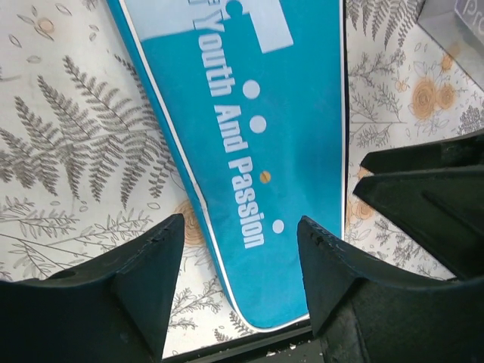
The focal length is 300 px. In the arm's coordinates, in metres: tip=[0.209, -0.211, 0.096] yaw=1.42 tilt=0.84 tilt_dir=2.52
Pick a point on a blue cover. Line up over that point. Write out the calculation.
Blue cover: pixel (240, 76)
Where the gripper would land: (198, 199)
Offset right in the picture ≈ 0.029 m
Offset up in the picture ≈ 0.085 m
Picture right, in the arm's axes = (cos(yaw), sin(yaw)) = (cos(1.42), sin(1.42)) = (0.150, 0.989)
Picture up, in the arm's axes = (-sin(yaw), cos(yaw)) = (-0.989, 0.150)
Move = offset right · picture right + offset up · picture up = 0.029 · (0.150, 0.989) + 0.085 · (-0.989, 0.150) = (-0.080, 0.041) m
Target = tip + move = (0.209, -0.211) + (-0.080, 0.041) = (0.129, -0.170) m
Distance to move = √((-0.080)² + 0.041²) = 0.090 m
Already lined up (within 0.02 m)? 0.090 ≥ 0.02, so no
